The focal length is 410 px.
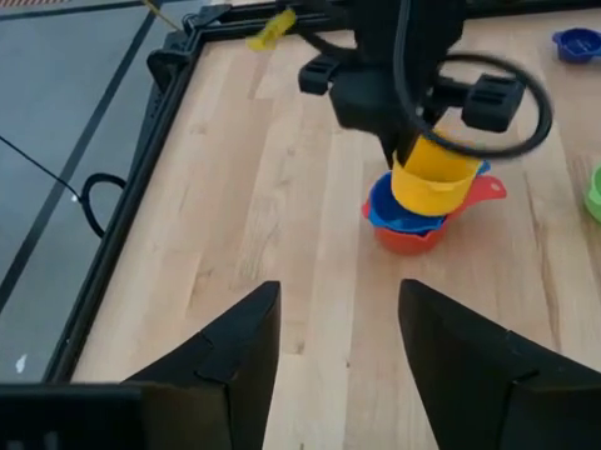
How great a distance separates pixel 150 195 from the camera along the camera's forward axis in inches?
22.34

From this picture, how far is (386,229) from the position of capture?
0.42 meters

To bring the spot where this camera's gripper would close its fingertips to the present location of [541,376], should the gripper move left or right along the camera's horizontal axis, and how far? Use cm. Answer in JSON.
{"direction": "right", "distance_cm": 2.3}

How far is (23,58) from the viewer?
8.693ft

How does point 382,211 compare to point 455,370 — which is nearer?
point 455,370

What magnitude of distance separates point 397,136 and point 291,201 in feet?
0.62

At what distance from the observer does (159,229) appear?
0.53m

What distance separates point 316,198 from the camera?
1.668 ft

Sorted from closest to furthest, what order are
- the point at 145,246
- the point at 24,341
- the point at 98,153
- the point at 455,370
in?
1. the point at 455,370
2. the point at 145,246
3. the point at 24,341
4. the point at 98,153

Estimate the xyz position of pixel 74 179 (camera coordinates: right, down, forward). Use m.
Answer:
(-1.092, -0.221, 1.969)

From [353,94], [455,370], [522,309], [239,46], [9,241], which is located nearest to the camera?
[455,370]

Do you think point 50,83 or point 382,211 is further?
point 50,83

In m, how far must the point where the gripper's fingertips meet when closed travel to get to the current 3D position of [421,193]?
0.28

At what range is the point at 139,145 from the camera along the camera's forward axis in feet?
1.99

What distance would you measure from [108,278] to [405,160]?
37.9 cm

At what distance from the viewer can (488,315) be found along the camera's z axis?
39.2cm

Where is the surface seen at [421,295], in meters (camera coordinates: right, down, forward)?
(0.028, 0.016, 0.092)

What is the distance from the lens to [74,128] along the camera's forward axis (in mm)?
2177

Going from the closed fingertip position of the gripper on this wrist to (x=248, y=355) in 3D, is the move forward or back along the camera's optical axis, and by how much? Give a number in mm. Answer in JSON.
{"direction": "back", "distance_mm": 44}

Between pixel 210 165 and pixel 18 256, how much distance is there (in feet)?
5.49

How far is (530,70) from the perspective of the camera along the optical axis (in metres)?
0.55

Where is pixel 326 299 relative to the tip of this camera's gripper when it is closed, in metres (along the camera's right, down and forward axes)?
(0.015, 0.060, 0.325)

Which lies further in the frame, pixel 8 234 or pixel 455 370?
pixel 8 234

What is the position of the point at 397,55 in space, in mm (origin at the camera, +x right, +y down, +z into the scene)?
(61, -107, 253)

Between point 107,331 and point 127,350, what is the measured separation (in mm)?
39

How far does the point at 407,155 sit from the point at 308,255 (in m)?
0.17

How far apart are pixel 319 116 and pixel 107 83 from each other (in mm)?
2188
